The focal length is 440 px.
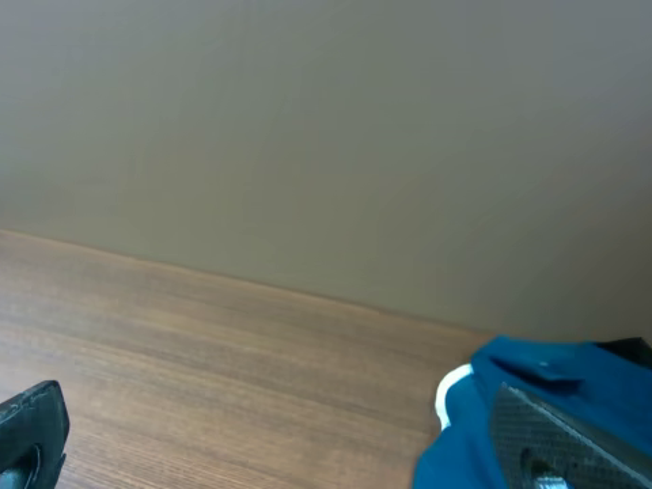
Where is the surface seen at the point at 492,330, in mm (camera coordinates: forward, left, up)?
(636, -230, -120)

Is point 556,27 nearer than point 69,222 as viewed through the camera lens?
Yes

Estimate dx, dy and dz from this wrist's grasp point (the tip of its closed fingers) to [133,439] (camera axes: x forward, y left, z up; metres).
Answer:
(0.247, 0.146, -0.123)

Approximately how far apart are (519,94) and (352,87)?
19.2cm

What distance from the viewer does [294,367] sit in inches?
18.73

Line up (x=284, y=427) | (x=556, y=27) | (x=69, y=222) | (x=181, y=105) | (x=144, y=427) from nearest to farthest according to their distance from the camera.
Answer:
(x=144, y=427) → (x=284, y=427) → (x=556, y=27) → (x=181, y=105) → (x=69, y=222)

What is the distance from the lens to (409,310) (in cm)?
64.4

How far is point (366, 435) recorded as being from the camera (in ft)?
1.30

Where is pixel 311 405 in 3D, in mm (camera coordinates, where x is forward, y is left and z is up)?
(421, 14, -154)

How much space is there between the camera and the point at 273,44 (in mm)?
542

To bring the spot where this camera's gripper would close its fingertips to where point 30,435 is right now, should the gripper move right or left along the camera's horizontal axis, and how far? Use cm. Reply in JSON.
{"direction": "left", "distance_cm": 4.6}

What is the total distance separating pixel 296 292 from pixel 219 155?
22.6 centimetres

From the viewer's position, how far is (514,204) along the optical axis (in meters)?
0.57

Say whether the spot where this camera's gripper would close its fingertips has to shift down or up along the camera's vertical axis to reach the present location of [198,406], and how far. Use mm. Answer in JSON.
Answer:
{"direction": "down", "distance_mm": 113}

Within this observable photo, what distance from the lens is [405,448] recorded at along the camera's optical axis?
1.280ft

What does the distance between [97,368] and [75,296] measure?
162 mm

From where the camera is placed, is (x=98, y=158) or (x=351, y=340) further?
(x=98, y=158)

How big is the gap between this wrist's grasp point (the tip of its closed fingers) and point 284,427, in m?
0.32

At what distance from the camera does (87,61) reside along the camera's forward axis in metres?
0.59

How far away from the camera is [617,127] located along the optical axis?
0.52 metres

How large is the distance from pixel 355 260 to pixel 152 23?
1.364 feet

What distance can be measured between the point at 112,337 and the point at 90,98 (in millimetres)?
358

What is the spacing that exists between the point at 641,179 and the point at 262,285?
492 mm

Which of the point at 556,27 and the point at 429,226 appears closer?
the point at 556,27

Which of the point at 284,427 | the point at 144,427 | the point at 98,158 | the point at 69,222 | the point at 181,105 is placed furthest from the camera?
the point at 69,222

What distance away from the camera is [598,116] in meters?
0.52

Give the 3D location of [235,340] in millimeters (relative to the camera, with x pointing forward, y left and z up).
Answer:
(505, 105, -111)
